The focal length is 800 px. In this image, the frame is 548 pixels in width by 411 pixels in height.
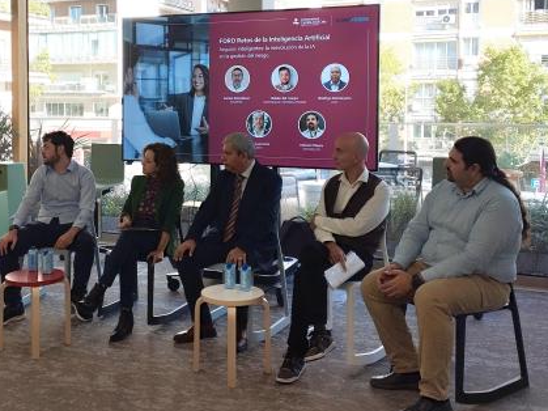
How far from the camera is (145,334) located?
14.7 feet

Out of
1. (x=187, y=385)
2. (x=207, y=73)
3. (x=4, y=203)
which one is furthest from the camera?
(x=4, y=203)

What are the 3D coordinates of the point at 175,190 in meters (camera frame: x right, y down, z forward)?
(-0.57, -0.09, 4.66)

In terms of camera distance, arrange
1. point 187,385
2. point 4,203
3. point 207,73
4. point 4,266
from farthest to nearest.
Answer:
point 4,203 > point 207,73 > point 4,266 > point 187,385

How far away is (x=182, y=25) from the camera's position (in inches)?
219

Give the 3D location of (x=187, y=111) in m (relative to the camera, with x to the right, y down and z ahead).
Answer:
(-0.60, -0.65, 5.58)

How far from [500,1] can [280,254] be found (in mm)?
2548

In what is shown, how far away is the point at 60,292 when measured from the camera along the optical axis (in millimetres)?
5444

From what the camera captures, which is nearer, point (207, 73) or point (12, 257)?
point (12, 257)

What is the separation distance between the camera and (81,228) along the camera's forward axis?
4.72m

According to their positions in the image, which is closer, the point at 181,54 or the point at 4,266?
the point at 4,266

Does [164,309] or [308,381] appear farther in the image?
[164,309]

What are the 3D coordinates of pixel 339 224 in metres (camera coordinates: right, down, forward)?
(0.33, 0.10, 4.10)

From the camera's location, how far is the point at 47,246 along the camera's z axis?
187 inches

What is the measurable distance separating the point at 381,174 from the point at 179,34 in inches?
73.3

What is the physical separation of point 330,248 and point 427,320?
81cm

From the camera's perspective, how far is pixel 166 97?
5652 mm

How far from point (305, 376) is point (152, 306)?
1220 mm

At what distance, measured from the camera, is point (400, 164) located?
613cm

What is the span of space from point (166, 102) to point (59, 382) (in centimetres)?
254

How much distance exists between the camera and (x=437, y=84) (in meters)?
5.92

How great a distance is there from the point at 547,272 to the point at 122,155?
10.6 feet

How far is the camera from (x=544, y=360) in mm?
4186
